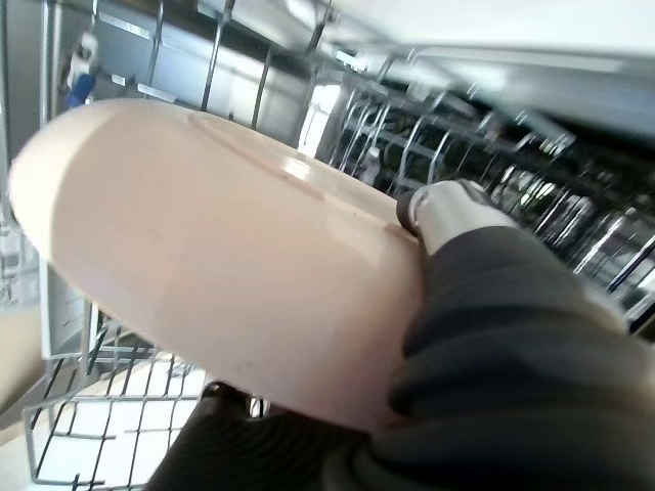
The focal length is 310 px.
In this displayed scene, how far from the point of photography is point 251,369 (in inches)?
2.81

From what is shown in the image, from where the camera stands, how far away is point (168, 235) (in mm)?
72

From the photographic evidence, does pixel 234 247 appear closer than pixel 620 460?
No

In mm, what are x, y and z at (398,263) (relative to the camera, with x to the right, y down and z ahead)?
(20, 4, 80)

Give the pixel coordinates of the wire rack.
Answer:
(93,431)

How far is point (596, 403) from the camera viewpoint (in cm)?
4.1

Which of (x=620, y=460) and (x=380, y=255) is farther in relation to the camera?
(x=380, y=255)

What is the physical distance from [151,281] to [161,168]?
28 mm

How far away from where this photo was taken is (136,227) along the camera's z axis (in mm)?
73

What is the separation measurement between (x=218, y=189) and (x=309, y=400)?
54 mm

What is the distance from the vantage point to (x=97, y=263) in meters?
0.07

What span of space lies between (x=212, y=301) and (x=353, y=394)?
38 millimetres

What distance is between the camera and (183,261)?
71mm

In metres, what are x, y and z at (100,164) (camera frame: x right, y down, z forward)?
(-0.053, -0.021, 0.077)

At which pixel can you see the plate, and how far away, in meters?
(216, 247), 0.071 meters

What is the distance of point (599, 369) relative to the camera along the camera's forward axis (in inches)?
1.72

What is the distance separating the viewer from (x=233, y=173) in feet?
0.26

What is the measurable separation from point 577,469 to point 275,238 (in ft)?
0.20
